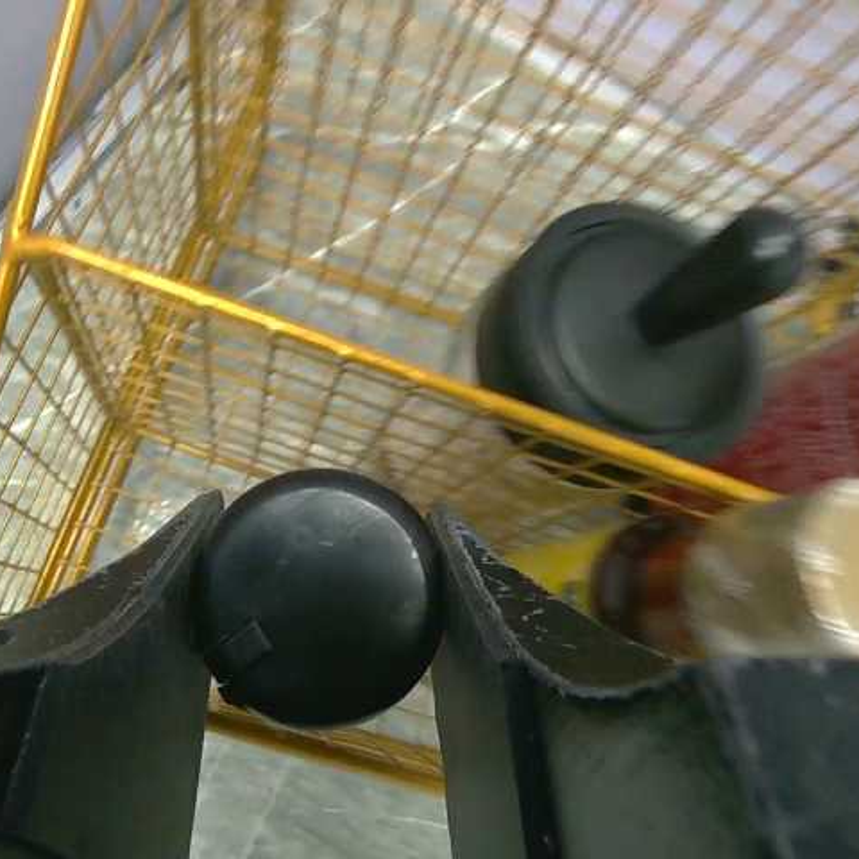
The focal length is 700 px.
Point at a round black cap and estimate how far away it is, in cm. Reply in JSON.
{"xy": [315, 582], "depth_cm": 10.8}
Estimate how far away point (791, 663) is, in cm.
3.3
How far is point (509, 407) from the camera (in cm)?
12.7
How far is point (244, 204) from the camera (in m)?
0.299
